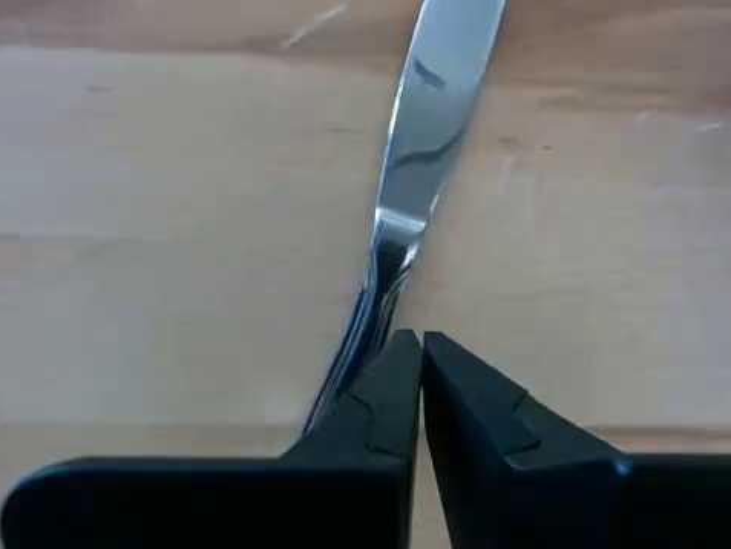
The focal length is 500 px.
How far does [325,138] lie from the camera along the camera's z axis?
127 mm

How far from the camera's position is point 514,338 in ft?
0.41

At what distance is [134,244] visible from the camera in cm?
12.7

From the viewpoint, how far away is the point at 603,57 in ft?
0.41

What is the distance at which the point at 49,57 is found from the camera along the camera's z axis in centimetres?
12.8

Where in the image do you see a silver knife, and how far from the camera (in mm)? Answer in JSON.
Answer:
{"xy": [419, 123], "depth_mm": 126}

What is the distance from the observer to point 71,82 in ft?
0.42

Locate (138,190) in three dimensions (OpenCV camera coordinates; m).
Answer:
(-0.057, -0.021, 0.127)

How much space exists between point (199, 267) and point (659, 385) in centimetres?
12.2

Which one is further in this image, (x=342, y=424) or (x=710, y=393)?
(x=710, y=393)

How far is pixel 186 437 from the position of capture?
127 millimetres

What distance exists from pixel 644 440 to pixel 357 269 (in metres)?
0.09

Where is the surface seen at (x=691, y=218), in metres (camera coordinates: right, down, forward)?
(0.085, -0.015, 0.126)

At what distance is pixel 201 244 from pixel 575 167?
97 millimetres

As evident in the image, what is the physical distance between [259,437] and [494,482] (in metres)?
0.08

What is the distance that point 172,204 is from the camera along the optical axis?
0.417ft

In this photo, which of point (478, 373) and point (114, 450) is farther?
point (114, 450)
